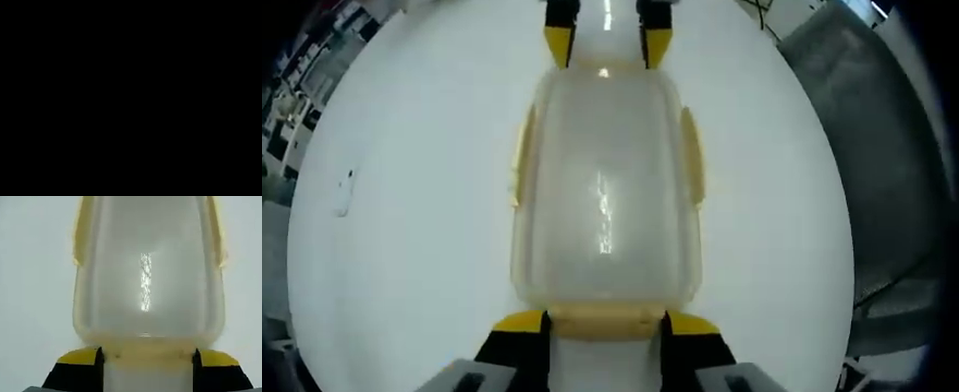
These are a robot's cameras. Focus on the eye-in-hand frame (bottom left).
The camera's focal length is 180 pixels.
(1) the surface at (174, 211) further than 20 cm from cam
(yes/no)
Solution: no
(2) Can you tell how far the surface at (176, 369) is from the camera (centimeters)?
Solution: about 12.4 cm
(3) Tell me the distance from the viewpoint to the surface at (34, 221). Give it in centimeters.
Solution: about 15.4 cm
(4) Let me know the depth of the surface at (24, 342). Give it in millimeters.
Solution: about 136 mm
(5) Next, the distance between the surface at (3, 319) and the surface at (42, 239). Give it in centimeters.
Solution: about 8.4 cm
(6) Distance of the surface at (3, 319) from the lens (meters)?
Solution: about 0.141 m
